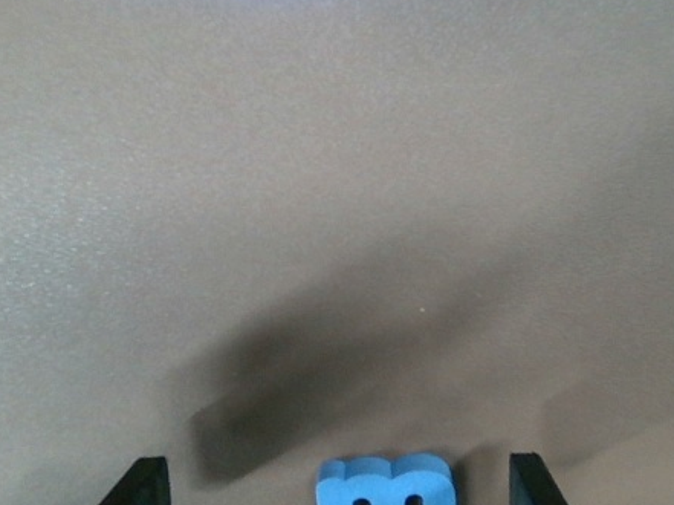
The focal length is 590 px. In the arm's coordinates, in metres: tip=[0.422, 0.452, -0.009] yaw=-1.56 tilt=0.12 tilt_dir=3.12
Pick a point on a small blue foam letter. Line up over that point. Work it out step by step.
Small blue foam letter: at (384, 482)
Where the gripper would land: (340, 464)
Error right in the image ≈ 0.012 m
Error up in the image ≈ 0.002 m
Image right, in the arm's axes = (cos(yaw), sin(yaw)) = (cos(-1.56), sin(-1.56)) = (0.011, -1.000)
Image up, in the arm's axes = (-sin(yaw), cos(yaw)) = (1.000, 0.011)
Move = error right × image right + error up × image up = 0.012 × (0.011, -1.000) + 0.002 × (1.000, 0.011) = (0.002, -0.012) m
Target = tip + move = (0.422, 0.452) + (0.002, -0.012) = (0.424, 0.440) m
Length of the move = √(0.002² + (-0.012)²) = 0.012 m
Lined up to begin with (within 0.02 m)? 0.012 < 0.02, so yes
